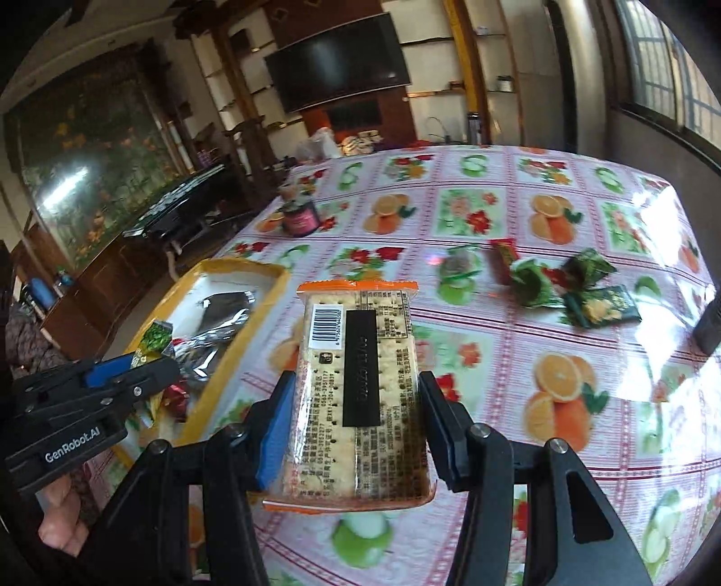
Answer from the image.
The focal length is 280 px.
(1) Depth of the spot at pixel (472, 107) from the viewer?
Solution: The spot at pixel (472, 107) sits about 158 cm away.
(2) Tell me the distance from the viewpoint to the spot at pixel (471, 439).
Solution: I'd say 7 cm.
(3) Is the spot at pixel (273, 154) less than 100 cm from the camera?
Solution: No.
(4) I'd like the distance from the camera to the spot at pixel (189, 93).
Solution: Roughly 215 cm.
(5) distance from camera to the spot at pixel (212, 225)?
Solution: Around 157 cm.
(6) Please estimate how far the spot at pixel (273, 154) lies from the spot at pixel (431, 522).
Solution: Best guess: 310 cm.
